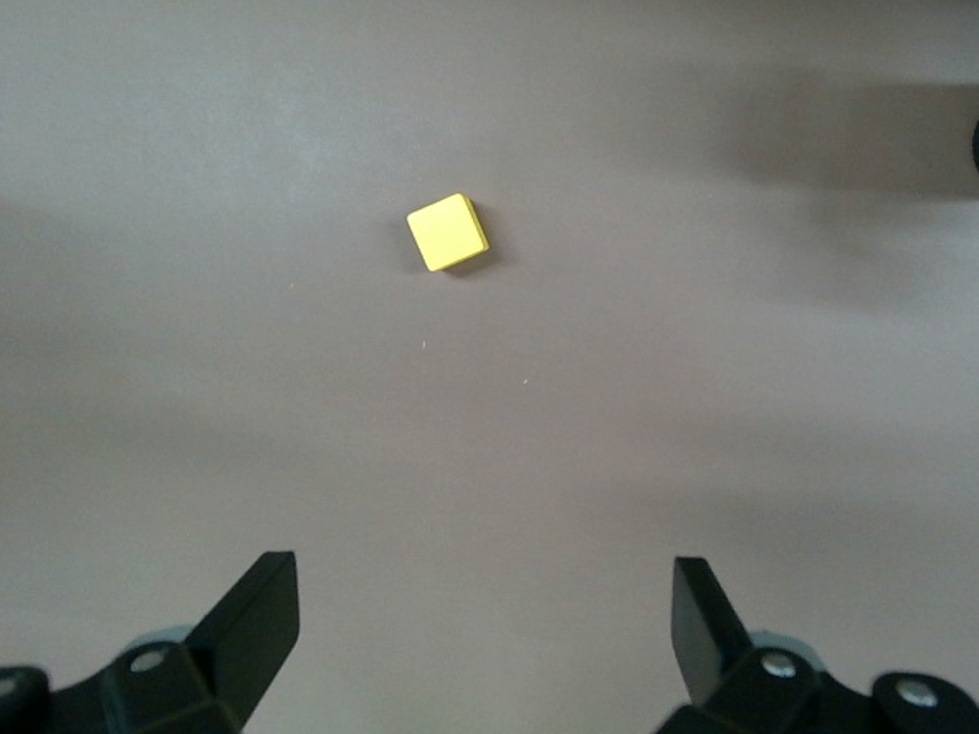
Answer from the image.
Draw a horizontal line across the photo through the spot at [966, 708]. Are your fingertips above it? yes
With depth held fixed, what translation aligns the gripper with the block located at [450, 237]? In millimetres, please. 52 mm left, 101 mm up
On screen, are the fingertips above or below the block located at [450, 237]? below
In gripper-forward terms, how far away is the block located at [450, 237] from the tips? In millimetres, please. 368 mm
